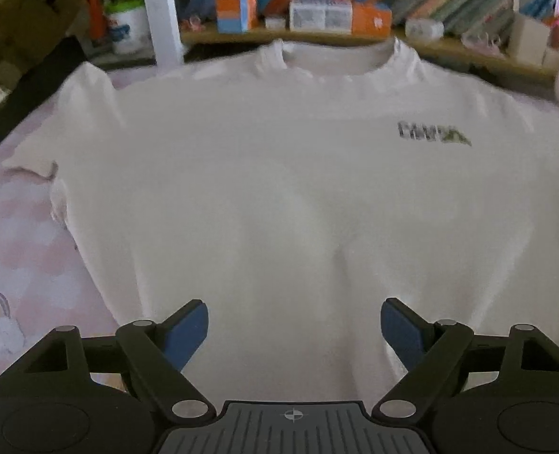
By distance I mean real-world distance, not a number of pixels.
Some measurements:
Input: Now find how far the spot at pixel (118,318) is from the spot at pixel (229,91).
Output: around 288 mm
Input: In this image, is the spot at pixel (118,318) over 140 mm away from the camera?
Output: yes
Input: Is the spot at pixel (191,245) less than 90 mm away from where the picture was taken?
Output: no
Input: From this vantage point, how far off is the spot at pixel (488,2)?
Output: around 394 mm
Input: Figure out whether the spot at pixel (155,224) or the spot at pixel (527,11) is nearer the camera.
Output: the spot at pixel (155,224)
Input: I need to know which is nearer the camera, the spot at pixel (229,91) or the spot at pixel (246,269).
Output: the spot at pixel (246,269)
